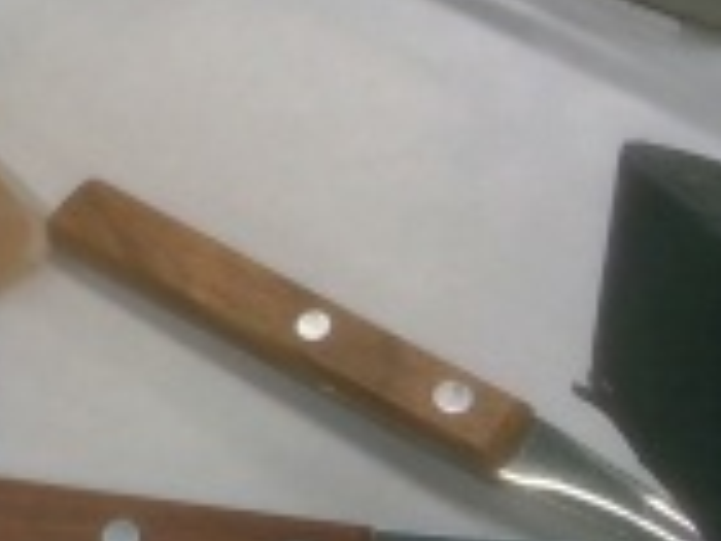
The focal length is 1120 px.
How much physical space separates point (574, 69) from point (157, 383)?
0.11m

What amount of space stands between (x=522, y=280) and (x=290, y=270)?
43mm

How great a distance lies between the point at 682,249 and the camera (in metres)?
0.09

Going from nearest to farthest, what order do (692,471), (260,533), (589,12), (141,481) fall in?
(692,471)
(260,533)
(141,481)
(589,12)

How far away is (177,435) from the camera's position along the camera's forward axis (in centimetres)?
19.4

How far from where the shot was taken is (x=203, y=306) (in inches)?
7.91

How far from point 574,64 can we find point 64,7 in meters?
0.12

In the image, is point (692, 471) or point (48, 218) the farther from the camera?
point (48, 218)

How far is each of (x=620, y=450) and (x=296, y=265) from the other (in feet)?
0.22

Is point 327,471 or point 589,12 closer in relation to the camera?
point 327,471

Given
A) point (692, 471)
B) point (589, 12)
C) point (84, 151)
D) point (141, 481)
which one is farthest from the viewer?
point (589, 12)

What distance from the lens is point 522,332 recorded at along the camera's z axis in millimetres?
206

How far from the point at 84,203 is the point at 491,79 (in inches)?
3.64

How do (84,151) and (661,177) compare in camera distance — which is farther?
(84,151)

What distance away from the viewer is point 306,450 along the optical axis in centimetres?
19.2

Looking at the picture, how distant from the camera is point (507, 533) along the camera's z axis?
0.18 meters

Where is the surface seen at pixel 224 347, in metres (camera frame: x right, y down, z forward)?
(-0.025, 0.014, 0.205)

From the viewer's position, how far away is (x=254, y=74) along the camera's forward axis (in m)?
0.25

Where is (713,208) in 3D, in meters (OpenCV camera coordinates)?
(0.027, -0.005, 0.092)

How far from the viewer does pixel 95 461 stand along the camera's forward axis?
19.1cm

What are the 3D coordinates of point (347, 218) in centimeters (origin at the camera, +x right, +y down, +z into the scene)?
(-0.3, -1.0, 22.4)

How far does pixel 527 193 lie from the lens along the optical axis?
0.743ft
